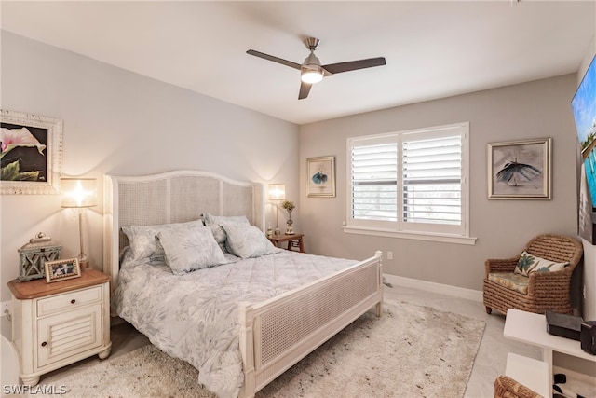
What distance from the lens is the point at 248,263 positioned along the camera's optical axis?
315cm

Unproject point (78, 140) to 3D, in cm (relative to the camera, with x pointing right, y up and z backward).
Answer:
(-210, 56, -283)

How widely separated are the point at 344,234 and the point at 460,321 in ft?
7.27

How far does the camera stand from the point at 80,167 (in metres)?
2.84

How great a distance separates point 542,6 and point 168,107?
3.60 meters

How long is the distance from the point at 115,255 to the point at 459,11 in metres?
3.54

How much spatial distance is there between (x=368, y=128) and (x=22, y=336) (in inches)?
180

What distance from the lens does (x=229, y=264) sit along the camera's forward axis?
3104 millimetres

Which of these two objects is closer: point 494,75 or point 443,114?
point 494,75

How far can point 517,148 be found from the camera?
11.4 feet

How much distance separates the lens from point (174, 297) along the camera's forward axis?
2258 millimetres

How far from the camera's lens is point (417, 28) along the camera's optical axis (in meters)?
2.37

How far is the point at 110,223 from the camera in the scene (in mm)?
2848

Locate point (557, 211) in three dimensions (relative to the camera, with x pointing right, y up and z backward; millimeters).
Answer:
(2884, -135, -3283)

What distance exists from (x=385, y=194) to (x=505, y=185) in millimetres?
1544

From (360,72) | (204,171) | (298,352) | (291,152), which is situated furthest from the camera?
(291,152)

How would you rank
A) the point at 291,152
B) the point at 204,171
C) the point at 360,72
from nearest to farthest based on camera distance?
the point at 360,72
the point at 204,171
the point at 291,152

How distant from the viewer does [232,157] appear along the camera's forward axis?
431 cm

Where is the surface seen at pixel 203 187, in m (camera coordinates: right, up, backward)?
(-1.22, 0.14, -3.81)

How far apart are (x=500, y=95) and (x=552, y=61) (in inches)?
26.8

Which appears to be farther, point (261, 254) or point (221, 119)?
point (221, 119)

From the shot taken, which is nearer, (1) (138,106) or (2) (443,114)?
(1) (138,106)

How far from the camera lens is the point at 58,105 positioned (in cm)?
270
